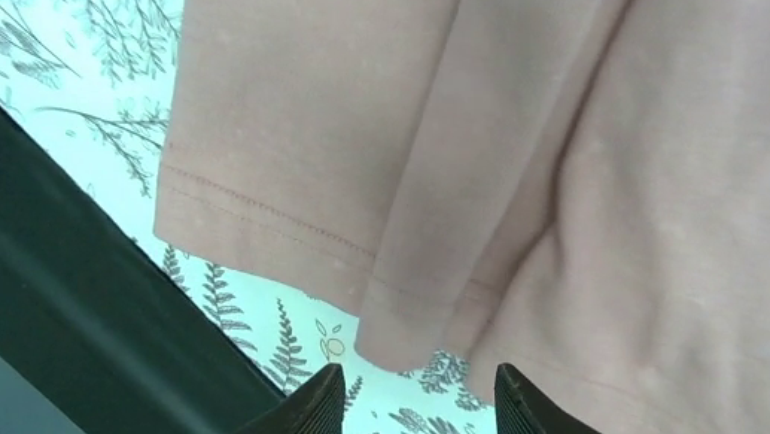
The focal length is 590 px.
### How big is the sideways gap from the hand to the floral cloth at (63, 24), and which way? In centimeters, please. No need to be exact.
Left: 12 cm.

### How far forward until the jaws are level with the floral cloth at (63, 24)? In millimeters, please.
About 111 mm.

